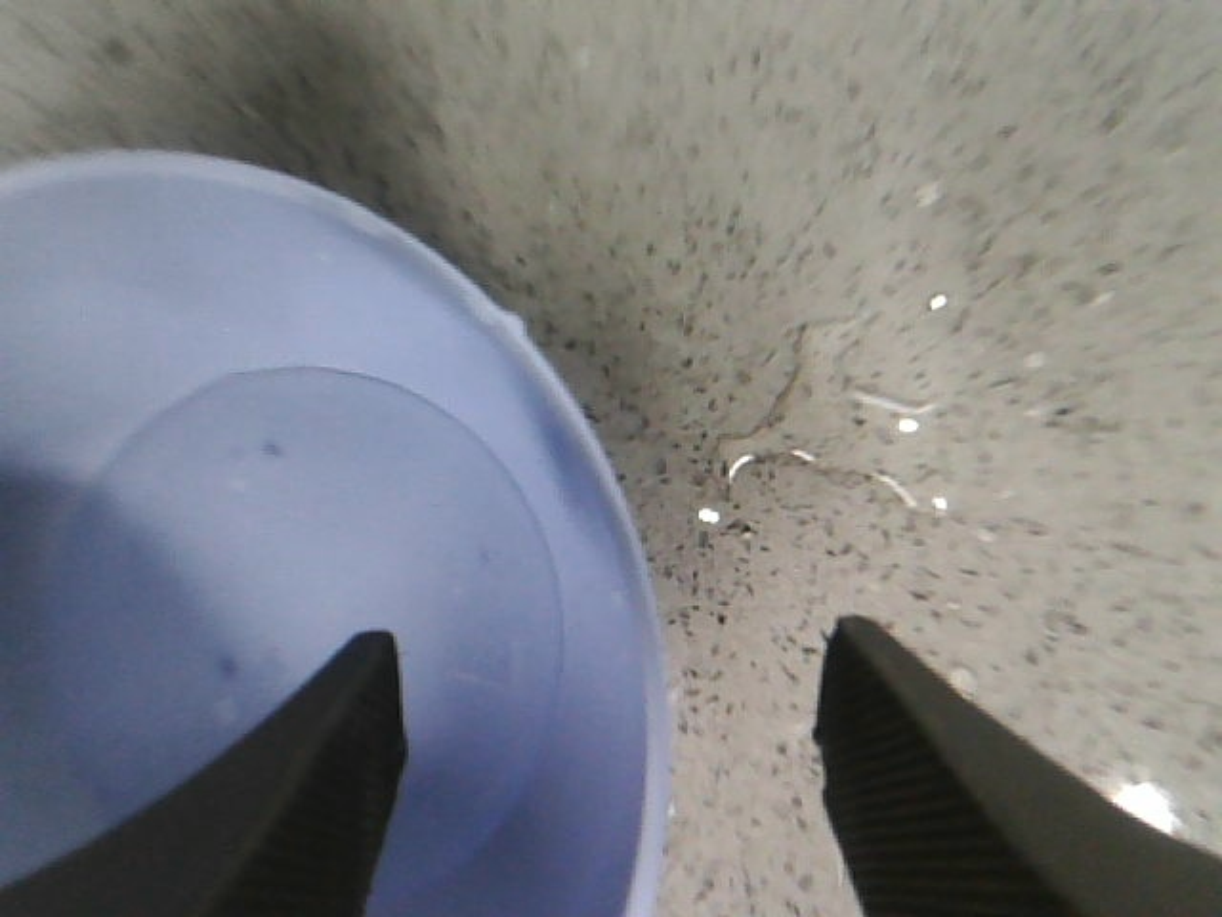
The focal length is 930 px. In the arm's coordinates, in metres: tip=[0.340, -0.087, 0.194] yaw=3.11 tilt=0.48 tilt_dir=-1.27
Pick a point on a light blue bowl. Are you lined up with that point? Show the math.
Light blue bowl: pixel (281, 440)
Spot straight below the gripper: (625, 691)
Error right in the image ≈ -0.080 m
Error up in the image ≈ 0.040 m
Image right, in the arm's axes = (cos(yaw), sin(yaw)) = (cos(3.11), sin(3.11)) = (-1.000, 0.032)
Image up, in the arm's axes = (-sin(yaw), cos(yaw)) = (-0.032, -1.000)
Move = error right * image right + error up * image up = -0.080 * (-1.000, 0.032) + 0.040 * (-0.032, -1.000) = (0.079, -0.043) m
New position = tip + move = (0.340, -0.087) + (0.079, -0.043) = (0.419, -0.130) m
Distance to move = sqrt(0.079^2 + (-0.043)^2) = 0.090 m
Lined up (within 0.02 m)? 0.090 >= 0.02, so no
